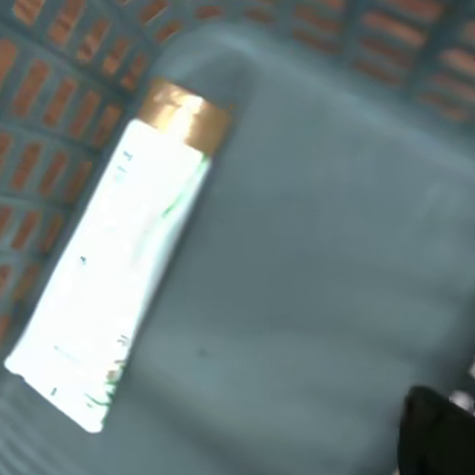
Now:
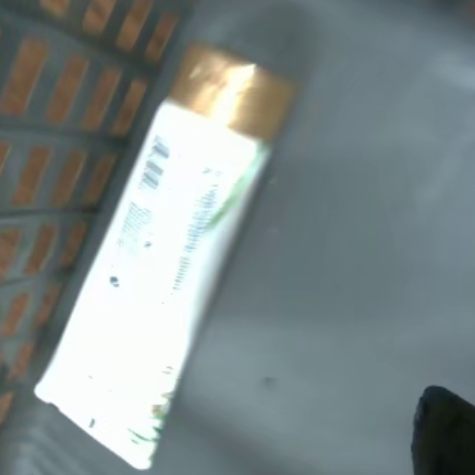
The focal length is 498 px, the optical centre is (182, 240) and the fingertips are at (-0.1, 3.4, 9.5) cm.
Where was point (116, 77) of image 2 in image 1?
[97, 99]
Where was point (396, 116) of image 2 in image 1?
[307, 142]
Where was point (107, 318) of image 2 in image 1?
[74, 292]
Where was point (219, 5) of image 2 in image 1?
[180, 52]
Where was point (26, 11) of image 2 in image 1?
[38, 41]
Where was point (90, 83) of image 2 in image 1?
[76, 100]
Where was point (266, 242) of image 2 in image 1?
[208, 235]
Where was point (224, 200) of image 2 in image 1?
[176, 196]
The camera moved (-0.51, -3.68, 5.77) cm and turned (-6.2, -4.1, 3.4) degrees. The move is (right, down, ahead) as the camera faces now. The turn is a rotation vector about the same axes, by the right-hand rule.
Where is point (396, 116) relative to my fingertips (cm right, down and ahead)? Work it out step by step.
Same point in image 1: (307, 142)
Lens distortion: small
Corrected for the turn = (307, 142) rotated by (6.2, 4.1, -3.4) degrees = (342, 73)
Parallax in x = 342 - 396 = -54 px
Pixels from centre = 342 - 182 = 160 px
Depth = (focal length * move right - pixels from centre * move ahead) / parallax = (498 * (-0.51) - 160 * 5.77) / (-54) = (-253.98 - 923.2) / (-54) = -1177.18 / (-54) = 21.8 cm
Right of the camera = (x - centre x) * depth / focal length = (396 - 182) * 21.8 / 498 = 9.4 cm
Down from the camera = (y - centre y) * depth / focal length = (116 - 240) * 21.8 / 498 = -5.4 cm
Offset = (right, down, depth) - fingertips = (9.4, -5.4, 21.8) - (-0.1, 3.4, 9.5) = (9.5, -8.8, 12.3) cm
Between the fingers? no
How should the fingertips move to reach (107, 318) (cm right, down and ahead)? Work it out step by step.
Same point in image 1: (74, 292)
Lens distortion: small
Corrected for the turn = (74, 292) rotated by (6.2, 4.1, -3.4) degrees = (113, 243)
Parallax in y = 243 - 318 = -75 px
Pixels from centre = 243 - 240 = 3 px
Depth = (focal length * move down - pixels from centre * move ahead) / parallax = (498 * (-3.68) - 3 * 5.77) / (-75) = (-1832.64 - 17.31) / (-75) = -1849.95 / (-75) = 24.7 cm
Right of the camera = (x - centre x) * depth / focal length = (107 - 182) * 24.7 / 498 = -3.7 cm
Down from the camera = (y - centre y) * depth / focal length = (318 - 240) * 24.7 / 498 = 3.9 cm
Offset = (right, down, depth) - fingertips = (-3.7, 3.9, 24.7) - (-0.1, 3.4, 9.5) = (-3.6, 0.5, 15.2) cm
Between the fingers? no
